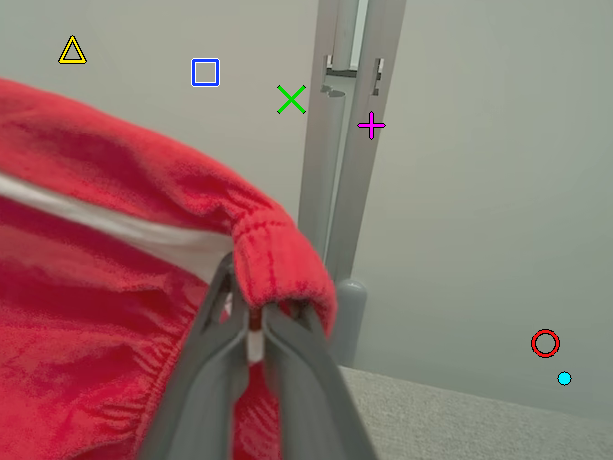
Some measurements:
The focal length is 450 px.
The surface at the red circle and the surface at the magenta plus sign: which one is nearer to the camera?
The surface at the magenta plus sign
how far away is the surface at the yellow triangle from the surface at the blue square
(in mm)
152 millimetres
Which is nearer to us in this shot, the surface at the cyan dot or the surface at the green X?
The surface at the green X
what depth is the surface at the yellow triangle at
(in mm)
454 millimetres
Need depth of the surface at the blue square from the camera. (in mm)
453 millimetres
